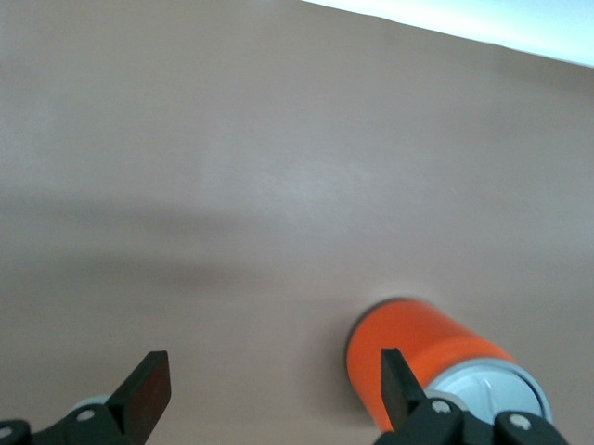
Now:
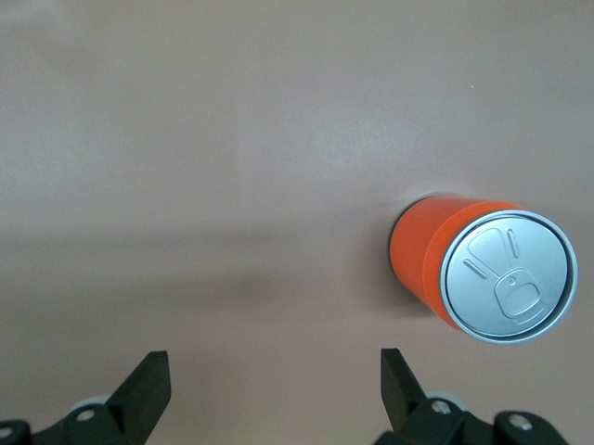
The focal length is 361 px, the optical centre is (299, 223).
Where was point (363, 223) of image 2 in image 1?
[322, 318]
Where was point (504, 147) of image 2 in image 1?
[477, 257]
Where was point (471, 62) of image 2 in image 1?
[457, 165]
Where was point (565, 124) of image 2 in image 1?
[536, 243]
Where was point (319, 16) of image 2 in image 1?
[310, 86]
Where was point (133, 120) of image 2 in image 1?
[68, 161]
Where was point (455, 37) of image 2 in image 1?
[445, 137]
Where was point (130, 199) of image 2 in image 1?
[46, 254]
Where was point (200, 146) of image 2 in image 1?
[148, 205]
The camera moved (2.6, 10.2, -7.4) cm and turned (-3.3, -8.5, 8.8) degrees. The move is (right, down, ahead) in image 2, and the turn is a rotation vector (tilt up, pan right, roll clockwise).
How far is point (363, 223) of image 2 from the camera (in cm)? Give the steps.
In image 1: (322, 318)
Lens distortion: small
With the camera's turn undone = (322, 318) rotated by (3.3, 8.5, -8.8) degrees = (389, 289)
Shift in y = 289 − 223 = 66 px
Pixels from centre = 289 − 223 = 66 px
Depth = (focal length × move down − pixels from centre × move ahead) ÷ shift = (361 × 10.2 − 66 × (-7.4)) ÷ 66 = (3682.2 − (-488.4)) ÷ 66 = 4170.6 ÷ 66 = 63.2 cm
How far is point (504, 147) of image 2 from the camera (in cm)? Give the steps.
In image 1: (477, 257)
Lens distortion: small
With the camera's turn undone = (477, 257) rotated by (3.3, 8.5, -8.8) degrees = (551, 204)
Shift in y = 204 − 147 = 57 px
Pixels from centre = 204 − 223 = -19 px
Depth = (focal length × move down − pixels from centre × move ahead) ÷ shift = (361 × 10.2 − (-19) × (-7.4)) ÷ 57 = (3682.2 − 140.6) ÷ 57 = 3541.6 ÷ 57 = 62.1 cm
